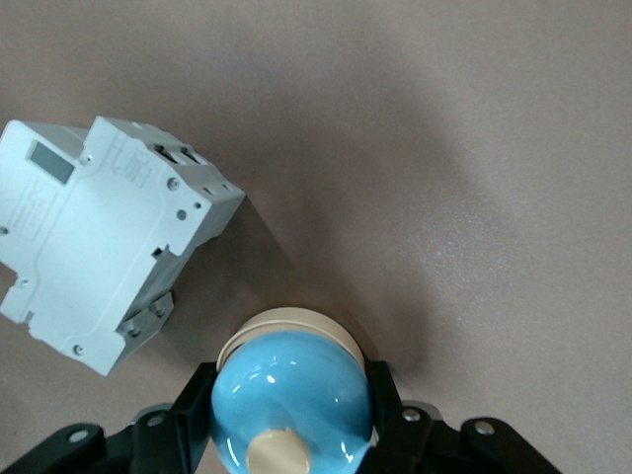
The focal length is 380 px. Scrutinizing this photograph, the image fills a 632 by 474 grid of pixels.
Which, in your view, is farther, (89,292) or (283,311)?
(283,311)

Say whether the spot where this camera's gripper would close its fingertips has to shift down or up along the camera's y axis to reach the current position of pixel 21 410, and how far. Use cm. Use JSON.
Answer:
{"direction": "down", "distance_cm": 2.0}

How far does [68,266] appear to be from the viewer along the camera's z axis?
0.398 feet

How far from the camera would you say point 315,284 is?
0.150 meters

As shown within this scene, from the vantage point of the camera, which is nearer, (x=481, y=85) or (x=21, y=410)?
(x=481, y=85)

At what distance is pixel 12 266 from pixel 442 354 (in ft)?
0.510

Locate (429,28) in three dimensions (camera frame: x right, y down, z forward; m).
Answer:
(0.038, -0.071, 0.128)

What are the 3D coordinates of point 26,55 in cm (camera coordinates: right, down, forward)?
(-11.1, -7.0, 14.4)

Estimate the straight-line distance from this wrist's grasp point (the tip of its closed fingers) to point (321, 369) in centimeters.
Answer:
4.5

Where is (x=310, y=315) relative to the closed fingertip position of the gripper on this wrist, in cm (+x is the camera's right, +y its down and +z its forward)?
(0.8, -3.1, -1.9)

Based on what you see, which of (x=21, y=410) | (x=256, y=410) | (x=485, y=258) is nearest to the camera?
(x=256, y=410)

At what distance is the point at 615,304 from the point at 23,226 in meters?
0.206

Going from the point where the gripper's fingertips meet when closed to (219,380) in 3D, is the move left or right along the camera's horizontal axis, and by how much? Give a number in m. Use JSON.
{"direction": "left", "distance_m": 0.023}

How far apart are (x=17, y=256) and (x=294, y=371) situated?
97mm

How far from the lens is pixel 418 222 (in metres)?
0.141

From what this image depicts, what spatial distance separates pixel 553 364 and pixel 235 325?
12.6 cm

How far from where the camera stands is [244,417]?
0.394 ft

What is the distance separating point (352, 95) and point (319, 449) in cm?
11.8

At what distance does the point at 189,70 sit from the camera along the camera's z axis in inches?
5.48

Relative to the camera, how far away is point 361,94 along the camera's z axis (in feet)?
0.442

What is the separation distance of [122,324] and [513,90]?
0.503 ft

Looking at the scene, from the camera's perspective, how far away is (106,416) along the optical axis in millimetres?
172

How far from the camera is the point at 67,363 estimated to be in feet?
0.555

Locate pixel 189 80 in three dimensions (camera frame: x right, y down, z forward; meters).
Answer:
(-0.048, -0.058, 0.140)

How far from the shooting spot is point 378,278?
14.7 cm

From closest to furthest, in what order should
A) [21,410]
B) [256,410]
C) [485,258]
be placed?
[256,410]
[485,258]
[21,410]
